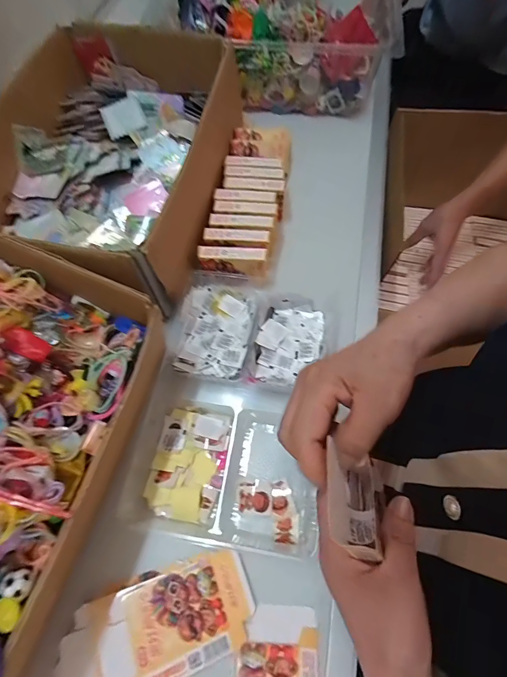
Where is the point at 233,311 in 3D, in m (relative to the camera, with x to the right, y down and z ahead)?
(-0.028, -0.036, 0.469)

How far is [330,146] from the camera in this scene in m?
0.733

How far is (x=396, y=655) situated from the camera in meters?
0.209

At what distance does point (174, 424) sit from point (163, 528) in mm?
112

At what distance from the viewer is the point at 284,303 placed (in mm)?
480

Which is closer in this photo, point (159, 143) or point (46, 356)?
point (46, 356)

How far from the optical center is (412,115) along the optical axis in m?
0.691

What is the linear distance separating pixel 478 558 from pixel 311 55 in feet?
2.411

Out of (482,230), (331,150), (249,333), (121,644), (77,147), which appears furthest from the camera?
(482,230)

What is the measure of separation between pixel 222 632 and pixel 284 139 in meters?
0.662

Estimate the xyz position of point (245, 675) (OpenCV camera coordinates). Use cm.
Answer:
(-0.7, 32.0, 32.5)

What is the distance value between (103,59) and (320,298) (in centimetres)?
73.2

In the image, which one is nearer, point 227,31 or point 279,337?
point 279,337

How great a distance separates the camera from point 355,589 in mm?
229

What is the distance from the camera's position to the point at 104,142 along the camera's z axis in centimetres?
54.3

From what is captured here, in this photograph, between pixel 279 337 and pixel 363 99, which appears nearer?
pixel 279 337

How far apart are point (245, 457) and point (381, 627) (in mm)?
217

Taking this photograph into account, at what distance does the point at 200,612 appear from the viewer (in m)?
0.340

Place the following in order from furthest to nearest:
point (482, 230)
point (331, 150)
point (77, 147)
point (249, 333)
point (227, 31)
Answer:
point (482, 230) > point (331, 150) > point (227, 31) > point (77, 147) > point (249, 333)

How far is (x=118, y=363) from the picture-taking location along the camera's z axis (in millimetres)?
340

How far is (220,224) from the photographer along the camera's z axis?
485mm

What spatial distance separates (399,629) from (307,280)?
2.853 ft

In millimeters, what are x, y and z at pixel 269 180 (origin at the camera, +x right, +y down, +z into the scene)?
(25, -238, 516)
